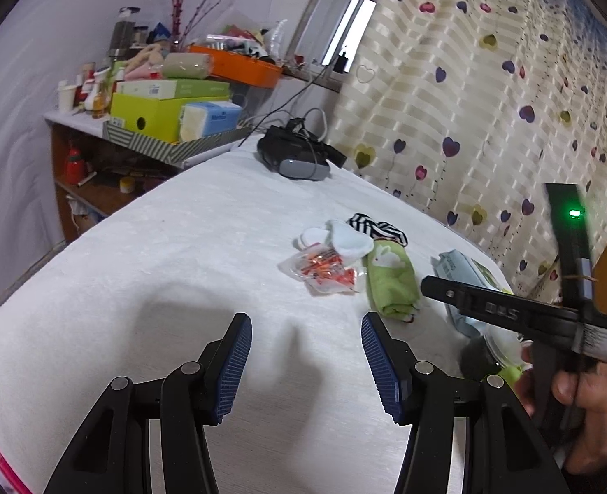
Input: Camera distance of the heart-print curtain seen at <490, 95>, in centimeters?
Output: 50.5 cm
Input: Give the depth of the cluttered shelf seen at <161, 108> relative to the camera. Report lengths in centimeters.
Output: 35.3 cm
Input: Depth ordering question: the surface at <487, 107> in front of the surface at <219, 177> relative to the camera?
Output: No
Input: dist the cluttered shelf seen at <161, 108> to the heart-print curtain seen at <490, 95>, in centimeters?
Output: 85.6 cm
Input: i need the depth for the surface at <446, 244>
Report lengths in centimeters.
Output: 50.7 cm
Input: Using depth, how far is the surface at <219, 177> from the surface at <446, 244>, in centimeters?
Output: 48.4 cm
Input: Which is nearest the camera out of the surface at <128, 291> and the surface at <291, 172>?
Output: The surface at <128, 291>
